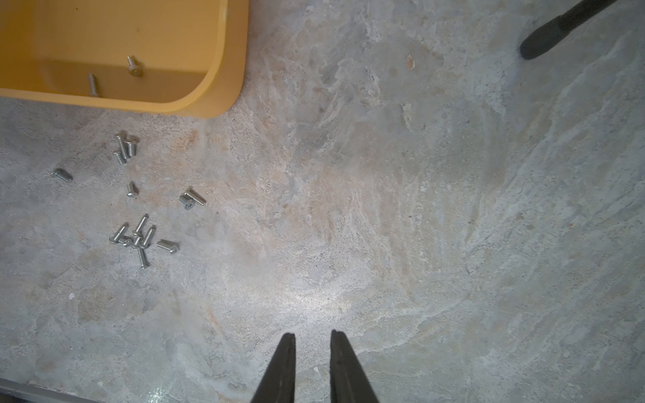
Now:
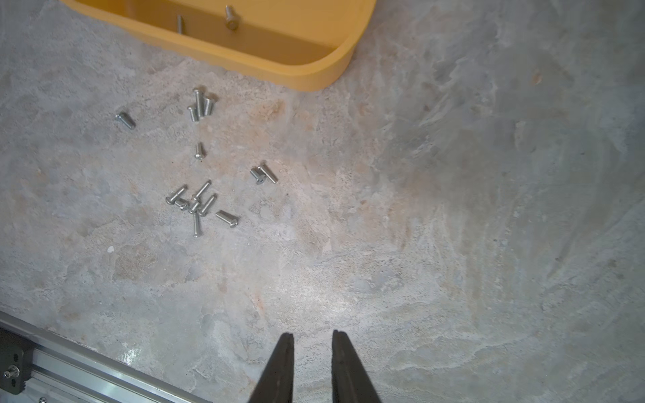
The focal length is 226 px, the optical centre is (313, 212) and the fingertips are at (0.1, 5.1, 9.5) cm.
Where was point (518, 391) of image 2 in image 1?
[466, 355]
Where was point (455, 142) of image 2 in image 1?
[354, 135]
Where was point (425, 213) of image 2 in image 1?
[342, 205]
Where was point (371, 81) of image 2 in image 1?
[268, 96]
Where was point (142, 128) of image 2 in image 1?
[79, 180]
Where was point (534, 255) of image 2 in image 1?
[448, 223]
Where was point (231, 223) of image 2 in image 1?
[171, 249]
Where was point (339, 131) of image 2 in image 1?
[250, 146]
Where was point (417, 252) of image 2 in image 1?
[344, 242]
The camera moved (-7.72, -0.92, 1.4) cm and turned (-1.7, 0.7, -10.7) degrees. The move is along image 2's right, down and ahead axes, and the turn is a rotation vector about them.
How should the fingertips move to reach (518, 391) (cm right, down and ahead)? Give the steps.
Match in image 1: (466, 355)
Lens distortion: small
Corrected for the turn = (466, 355) rotated by (1.7, -0.7, 10.7) degrees = (431, 370)
Disparity in x = 431 − 518 = -87 px
Pixels from centre = 431 − 313 = 118 px
Depth = (focal length × move right − pixels from centre × move ahead) / disparity = (226 × (-7.72) − 118 × 1.4) / (-87) = (-1744.72 − 165.2) / (-87) = -1909.92 / (-87) = 22.0 cm
Right of the camera ≈ 20.1 cm
Down from the camera ≈ 16.1 cm
From the fingertips = (right, down, depth) − fingertips = (20.1, 16.1, 22.0) − (0.1, 5.1, 9.5) = (20.0, 11.0, 12.5) cm
Would closing now pinch that exact spot? no
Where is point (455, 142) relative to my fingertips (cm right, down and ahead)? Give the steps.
Match in image 1: (354, 135)
Lens distortion: small
Corrected for the turn = (354, 135) rotated by (1.7, -0.7, 10.7) degrees = (366, 136)
Disparity in x = 366 − 455 = -89 px
Pixels from centre = 366 − 313 = 53 px
Depth = (focal length × move right − pixels from centre × move ahead) / disparity = (226 × (-7.72) − 53 × 1.4) / (-89) = (-1744.72 − 74.2) / (-89) = -1818.92 / (-89) = 20.4 cm
Right of the camera ≈ 12.9 cm
Down from the camera ≈ -5.9 cm
From the fingertips = (right, down, depth) − fingertips = (12.9, -5.9, 20.4) − (0.1, 5.1, 9.5) = (12.8, -11.0, 10.9) cm
Would closing now pinch that exact spot? no
